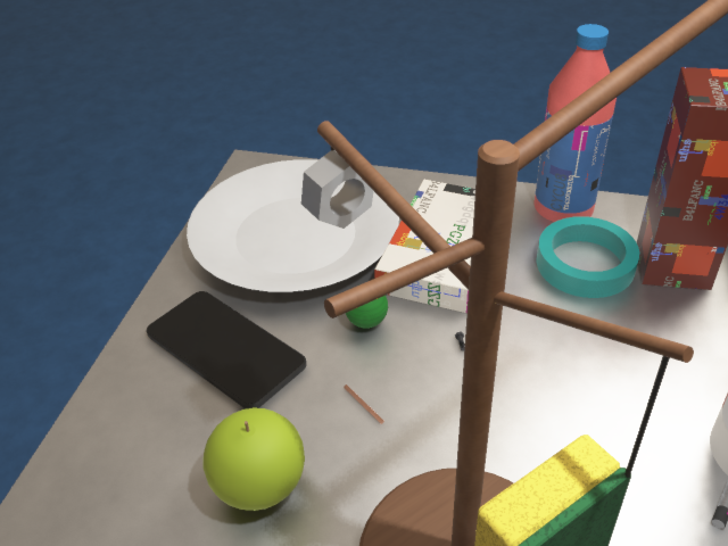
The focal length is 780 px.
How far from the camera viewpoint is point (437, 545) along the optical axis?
0.578 m

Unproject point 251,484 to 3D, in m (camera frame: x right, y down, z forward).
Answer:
(-0.083, 0.156, 0.579)

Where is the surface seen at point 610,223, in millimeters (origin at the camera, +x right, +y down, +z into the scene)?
(266, -53, 832)

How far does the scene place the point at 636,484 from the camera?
2.047ft

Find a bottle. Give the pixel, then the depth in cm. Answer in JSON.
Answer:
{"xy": [585, 145], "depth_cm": 80.2}

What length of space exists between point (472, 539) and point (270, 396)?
239 mm

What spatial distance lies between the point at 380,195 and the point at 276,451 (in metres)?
0.247

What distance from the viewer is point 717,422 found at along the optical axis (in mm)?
636

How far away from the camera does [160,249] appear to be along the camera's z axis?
2.279 m

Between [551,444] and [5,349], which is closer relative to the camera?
[551,444]

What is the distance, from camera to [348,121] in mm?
2765

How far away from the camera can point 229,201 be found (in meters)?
0.903

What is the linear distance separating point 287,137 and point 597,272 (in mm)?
2044

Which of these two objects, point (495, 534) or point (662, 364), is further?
point (495, 534)

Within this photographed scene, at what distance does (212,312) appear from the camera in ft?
2.557

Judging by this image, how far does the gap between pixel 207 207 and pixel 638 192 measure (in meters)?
1.832

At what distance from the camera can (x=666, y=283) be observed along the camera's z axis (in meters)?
0.788

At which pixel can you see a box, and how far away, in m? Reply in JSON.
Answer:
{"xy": [702, 174], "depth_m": 0.697}

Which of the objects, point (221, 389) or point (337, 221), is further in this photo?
point (221, 389)
